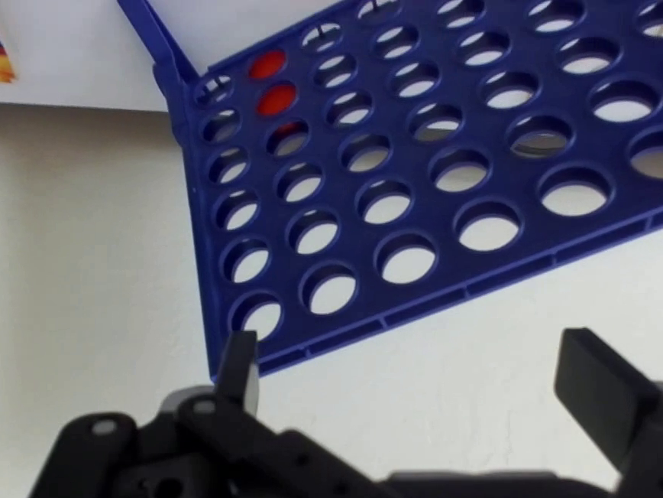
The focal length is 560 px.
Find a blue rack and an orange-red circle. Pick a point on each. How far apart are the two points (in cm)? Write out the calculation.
Blue rack: pixel (399, 92), depth ≈ 28.2 cm
Orange-red circle: pixel (276, 100), depth ≈ 30.5 cm
Difference across the image ≈ 6.3 cm
Depth difference = 30.5 - 28.2 = 2.3 cm
Straight-line distance = √(difference across the image² + depth difference²) = √(6.3² + 2.3²) = 6.7 cm
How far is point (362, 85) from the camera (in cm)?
28.6
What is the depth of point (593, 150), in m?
0.220
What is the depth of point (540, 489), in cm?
9.2
